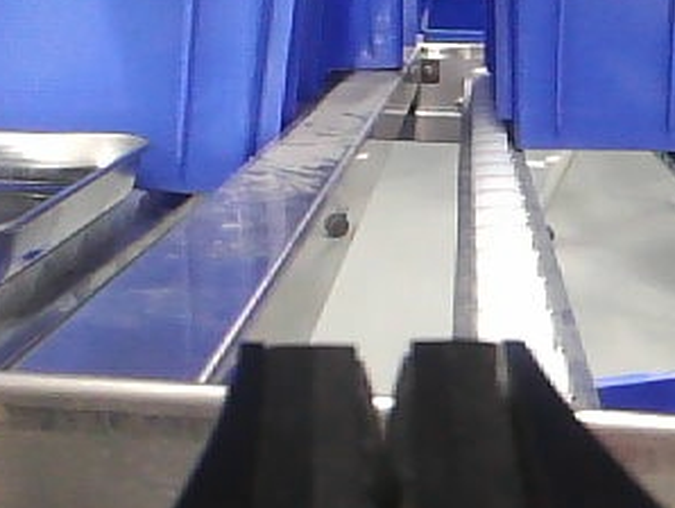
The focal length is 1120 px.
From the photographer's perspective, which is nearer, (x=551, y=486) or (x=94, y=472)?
(x=551, y=486)

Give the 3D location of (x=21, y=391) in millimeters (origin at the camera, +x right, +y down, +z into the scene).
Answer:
(-60, 26, 222)

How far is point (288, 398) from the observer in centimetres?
10.7

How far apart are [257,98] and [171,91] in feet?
0.130

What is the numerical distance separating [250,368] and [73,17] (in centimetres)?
40.5

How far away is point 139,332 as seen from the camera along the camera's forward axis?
0.896ft

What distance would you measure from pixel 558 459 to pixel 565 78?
1.884 feet

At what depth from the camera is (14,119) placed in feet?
1.635

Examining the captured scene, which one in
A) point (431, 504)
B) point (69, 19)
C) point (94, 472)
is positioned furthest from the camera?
point (69, 19)

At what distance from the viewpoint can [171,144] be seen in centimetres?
50.5

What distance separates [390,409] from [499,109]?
0.604m

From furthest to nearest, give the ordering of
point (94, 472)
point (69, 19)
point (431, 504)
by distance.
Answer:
1. point (69, 19)
2. point (94, 472)
3. point (431, 504)

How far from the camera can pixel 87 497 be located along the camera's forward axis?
0.225m

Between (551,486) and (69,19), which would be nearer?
(551,486)

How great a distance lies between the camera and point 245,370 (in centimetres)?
11.2

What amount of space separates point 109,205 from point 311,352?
0.357 metres

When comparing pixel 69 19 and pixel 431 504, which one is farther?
pixel 69 19

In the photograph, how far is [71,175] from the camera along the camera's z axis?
475mm

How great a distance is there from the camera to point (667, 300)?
7.141 feet

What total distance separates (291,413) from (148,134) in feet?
1.349

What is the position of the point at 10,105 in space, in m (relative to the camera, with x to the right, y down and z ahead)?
(-0.144, -0.066, 0.498)

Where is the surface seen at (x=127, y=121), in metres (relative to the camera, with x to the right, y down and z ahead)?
(-0.093, -0.059, 0.499)

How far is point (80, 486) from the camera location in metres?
0.225
